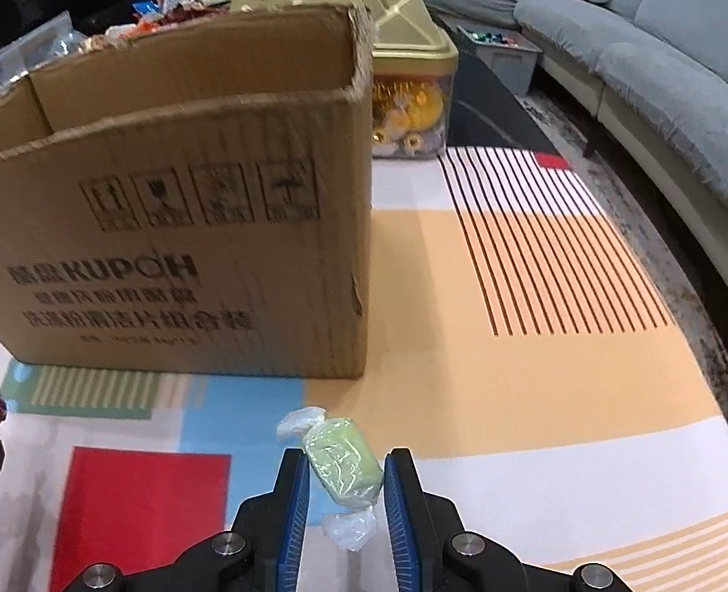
In terms of distance from the camera, does point <318, 237> exceed point <594, 136>? (yes/no)
No.
Can you tell how far point <414, 5> is from the camera?
Roughly 291 millimetres.
Find the depth of point <588, 414>.
Looks like 205 millimetres.
Could you estimate how much farther point <487, 153> is from the camera than point <48, 105>?
That's about 150 millimetres.
Quick check: how far is point <318, 237> from point <487, 153>?
approx 289 millimetres
Could you estimate how far point <423, 271> is from the camera?
Maybe 277 millimetres.
